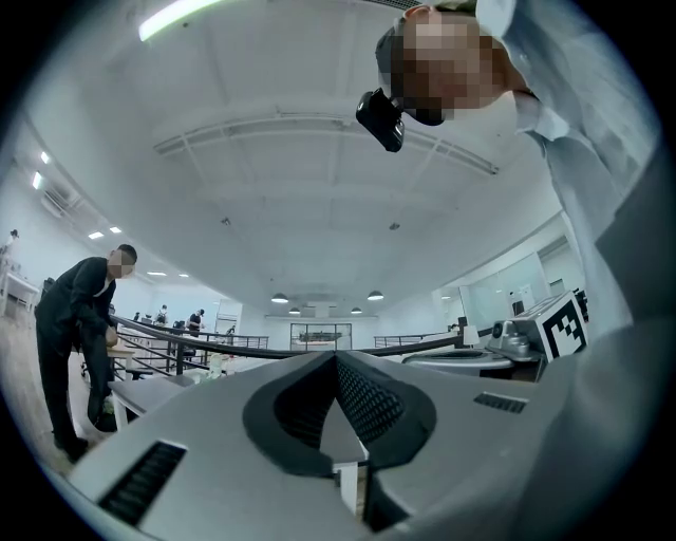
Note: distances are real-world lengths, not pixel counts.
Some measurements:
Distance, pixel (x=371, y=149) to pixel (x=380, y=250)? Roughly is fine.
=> approximately 308 cm
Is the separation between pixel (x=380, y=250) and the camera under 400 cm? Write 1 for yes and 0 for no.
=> 0
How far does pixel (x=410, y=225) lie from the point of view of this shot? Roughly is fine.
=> approximately 373 cm
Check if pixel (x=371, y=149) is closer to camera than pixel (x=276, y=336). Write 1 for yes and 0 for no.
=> 1
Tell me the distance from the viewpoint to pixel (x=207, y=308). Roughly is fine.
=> approximately 511 cm
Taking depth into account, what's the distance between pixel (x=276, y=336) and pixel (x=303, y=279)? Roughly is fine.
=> approximately 292 cm
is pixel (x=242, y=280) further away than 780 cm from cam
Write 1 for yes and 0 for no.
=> 0
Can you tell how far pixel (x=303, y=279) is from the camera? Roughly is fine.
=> approximately 641 cm
